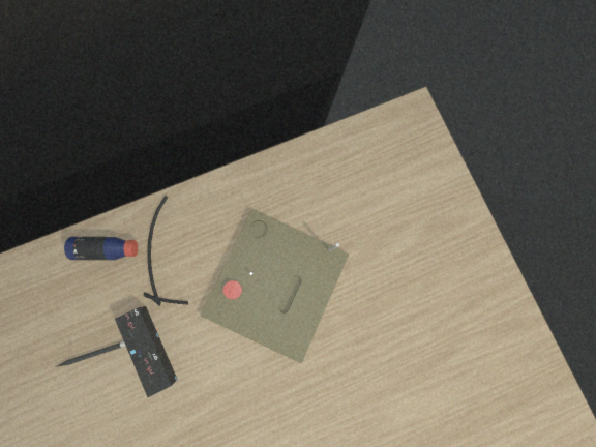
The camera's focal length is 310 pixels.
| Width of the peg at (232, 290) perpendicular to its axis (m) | 0.033 meters |
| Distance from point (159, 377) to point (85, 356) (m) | 0.147 meters |
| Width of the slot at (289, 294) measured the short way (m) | 0.020 meters |
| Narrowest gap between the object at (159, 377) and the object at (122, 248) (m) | 0.091 meters |
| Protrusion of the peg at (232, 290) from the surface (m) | 0.010 meters |
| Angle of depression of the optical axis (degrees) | 77 degrees |
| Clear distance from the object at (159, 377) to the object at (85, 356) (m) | 0.008 meters |
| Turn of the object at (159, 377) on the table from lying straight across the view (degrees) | 64 degrees |
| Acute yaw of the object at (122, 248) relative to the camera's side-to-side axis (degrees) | 1 degree |
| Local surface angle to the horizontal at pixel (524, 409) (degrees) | 0 degrees |
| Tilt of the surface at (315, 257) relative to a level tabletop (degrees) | 0 degrees |
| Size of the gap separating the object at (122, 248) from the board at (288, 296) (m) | 0.153 meters |
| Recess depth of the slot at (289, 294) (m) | 0.009 meters |
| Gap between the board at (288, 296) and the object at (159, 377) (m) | 0.085 meters |
